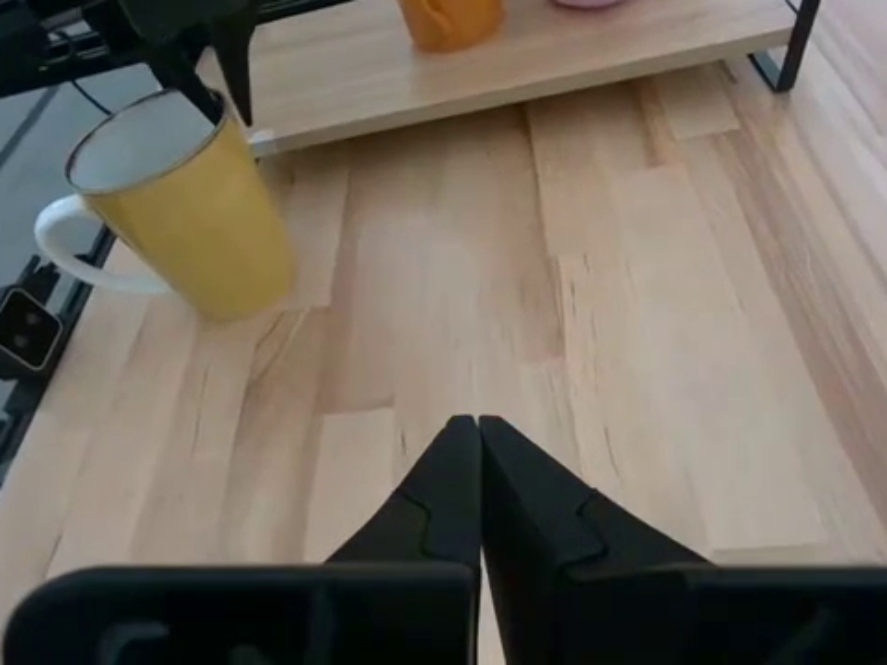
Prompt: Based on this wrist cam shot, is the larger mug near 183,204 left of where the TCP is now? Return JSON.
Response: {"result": true}

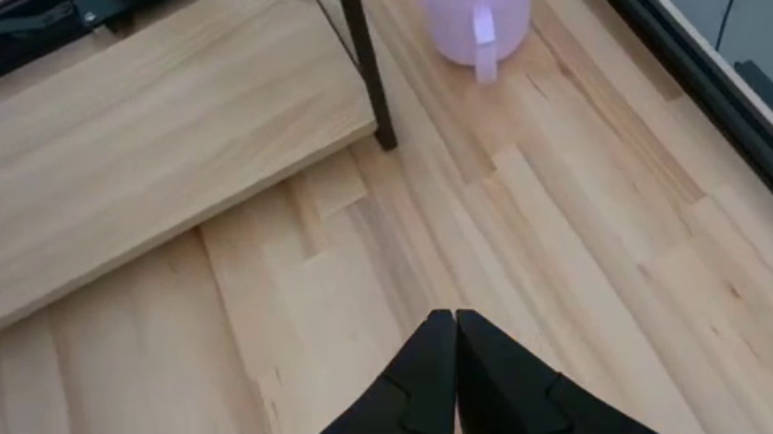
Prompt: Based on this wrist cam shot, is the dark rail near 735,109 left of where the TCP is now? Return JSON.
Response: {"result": false}

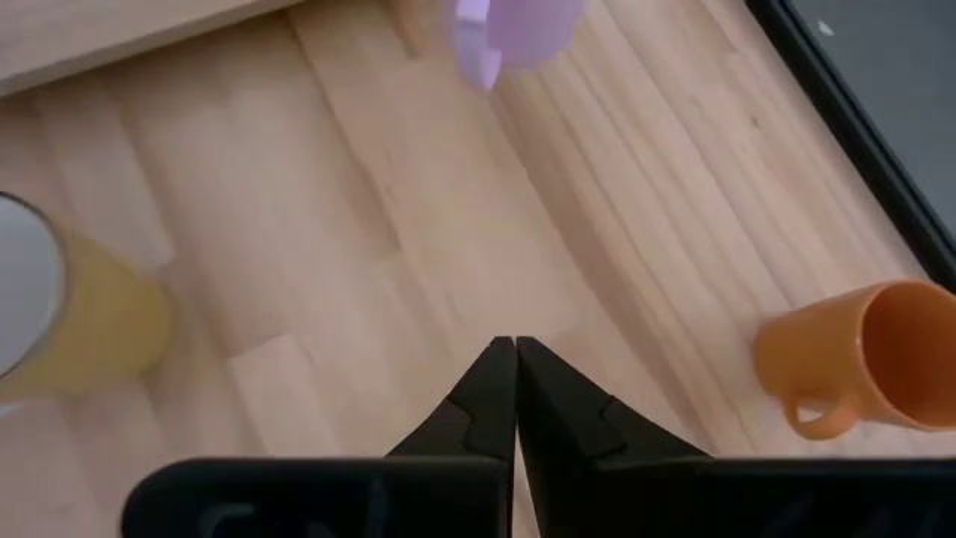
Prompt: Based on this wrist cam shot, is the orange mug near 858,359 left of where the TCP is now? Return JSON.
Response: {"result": false}

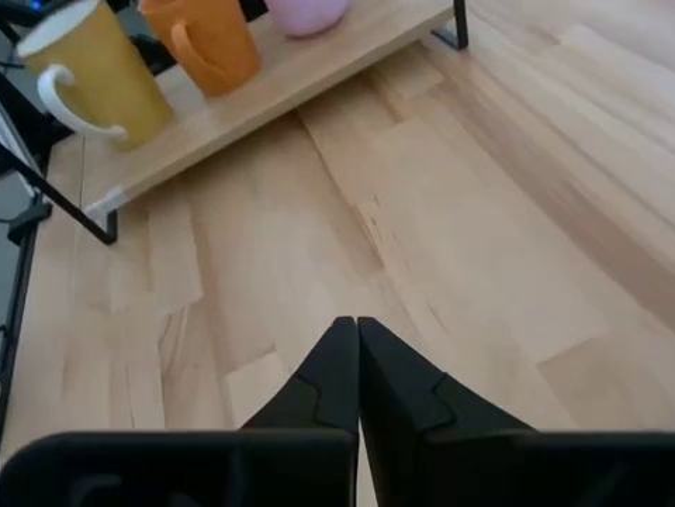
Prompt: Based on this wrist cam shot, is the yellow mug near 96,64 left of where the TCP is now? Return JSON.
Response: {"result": true}

